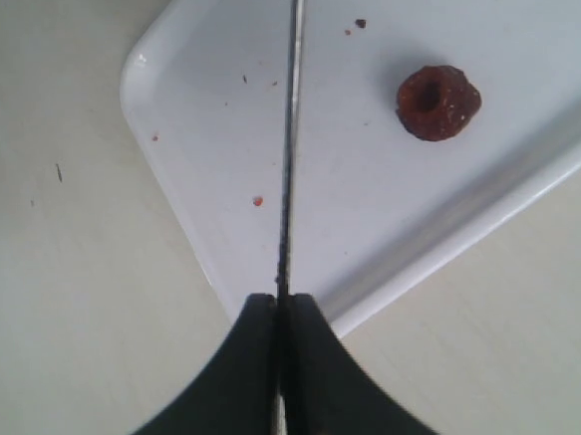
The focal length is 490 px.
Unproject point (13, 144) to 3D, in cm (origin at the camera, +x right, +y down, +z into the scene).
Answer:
(-19.6, -5.2, 34.4)

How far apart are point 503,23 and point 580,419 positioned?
137 mm

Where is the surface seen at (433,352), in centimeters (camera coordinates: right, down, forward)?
(5.2, 5.0, 18.6)

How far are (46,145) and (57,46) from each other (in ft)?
0.227

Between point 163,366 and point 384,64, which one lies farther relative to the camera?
point 163,366

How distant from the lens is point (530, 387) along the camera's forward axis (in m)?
0.169

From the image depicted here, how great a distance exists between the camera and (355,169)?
0.206 meters

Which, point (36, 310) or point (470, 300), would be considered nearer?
point (470, 300)

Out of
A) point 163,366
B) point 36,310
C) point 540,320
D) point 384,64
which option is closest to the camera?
point 540,320

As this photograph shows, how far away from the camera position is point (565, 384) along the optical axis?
0.164m

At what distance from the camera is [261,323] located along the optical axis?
0.100 metres

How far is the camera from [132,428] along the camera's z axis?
0.853ft

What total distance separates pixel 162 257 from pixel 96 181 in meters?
0.074

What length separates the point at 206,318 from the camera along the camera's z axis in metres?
0.241

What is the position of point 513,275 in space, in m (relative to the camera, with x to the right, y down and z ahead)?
(0.077, 0.020, 0.174)

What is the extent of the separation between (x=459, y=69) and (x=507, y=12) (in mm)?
25

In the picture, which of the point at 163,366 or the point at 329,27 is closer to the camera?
the point at 329,27

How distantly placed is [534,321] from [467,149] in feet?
0.207

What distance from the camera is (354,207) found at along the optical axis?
20.5 cm

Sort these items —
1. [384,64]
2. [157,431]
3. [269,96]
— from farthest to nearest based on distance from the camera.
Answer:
[269,96], [384,64], [157,431]

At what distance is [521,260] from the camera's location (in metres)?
0.173

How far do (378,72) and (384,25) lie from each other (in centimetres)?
2.0

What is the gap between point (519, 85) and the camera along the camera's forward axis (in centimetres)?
17.6
